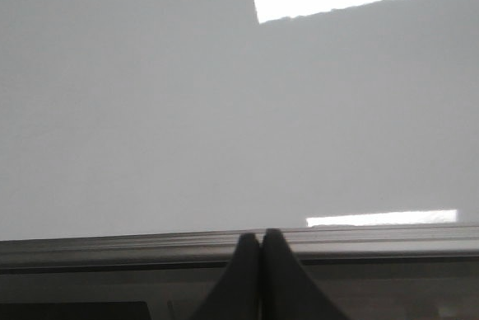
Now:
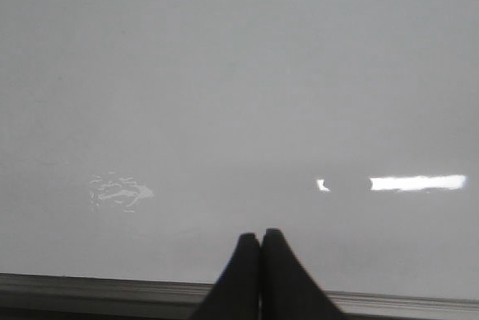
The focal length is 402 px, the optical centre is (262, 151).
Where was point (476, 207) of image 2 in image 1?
[461, 113]
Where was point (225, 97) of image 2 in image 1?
[173, 21]
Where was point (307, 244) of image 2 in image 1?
[268, 175]
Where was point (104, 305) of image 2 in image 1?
[28, 275]
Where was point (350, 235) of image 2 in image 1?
[318, 160]
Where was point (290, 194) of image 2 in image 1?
[247, 119]
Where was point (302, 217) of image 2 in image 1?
[262, 144]
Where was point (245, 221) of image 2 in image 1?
[196, 156]
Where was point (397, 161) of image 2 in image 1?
[368, 71]
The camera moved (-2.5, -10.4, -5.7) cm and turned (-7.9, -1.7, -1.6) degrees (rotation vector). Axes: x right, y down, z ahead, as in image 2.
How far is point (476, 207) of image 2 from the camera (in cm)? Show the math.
In image 1: (461, 113)
Lens distortion: small
Corrected for the turn = (461, 113) rotated by (7.9, 1.7, 1.6) degrees = (483, 61)
Disparity in y = 61 - 207 = -146 px
Pixels from centre = 61 - 151 = -90 px
Depth = (focal length × move down - pixels from centre × move ahead) / disparity = (402 × (-10.4) - (-90) × (-5.7)) / (-146) = (-4180.8 - 513) / (-146) = -4693.8 / (-146) = 32.1 cm
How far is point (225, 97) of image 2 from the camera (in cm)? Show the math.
In image 1: (173, 21)
Lens distortion: small
Corrected for the turn = (173, 21) rotated by (7.9, 1.7, 1.6) degrees = (185, -45)
Disparity in y = -45 - 97 = -142 px
Pixels from centre = -45 - 151 = -196 px
Depth = (focal length × move down - pixels from centre × move ahead) / disparity = (402 × (-10.4) - (-196) × (-5.7)) / (-142) = (-4180.8 - 1117.2) / (-142) = -5298 / (-142) = 37.3 cm
